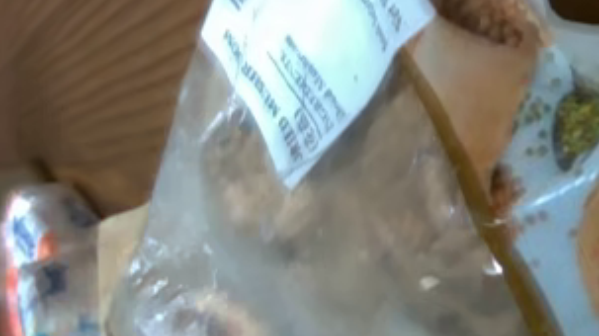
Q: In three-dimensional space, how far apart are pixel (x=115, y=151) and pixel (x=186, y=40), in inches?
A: 2.7 inches
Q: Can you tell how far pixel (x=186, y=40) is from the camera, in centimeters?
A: 19.7 centimeters
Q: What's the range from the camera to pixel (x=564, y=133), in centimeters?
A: 7.1 centimeters
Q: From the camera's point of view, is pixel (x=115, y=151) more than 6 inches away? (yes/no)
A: Yes
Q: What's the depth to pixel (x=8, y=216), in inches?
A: 10.8 inches
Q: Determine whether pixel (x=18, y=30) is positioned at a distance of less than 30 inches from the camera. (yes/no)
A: Yes
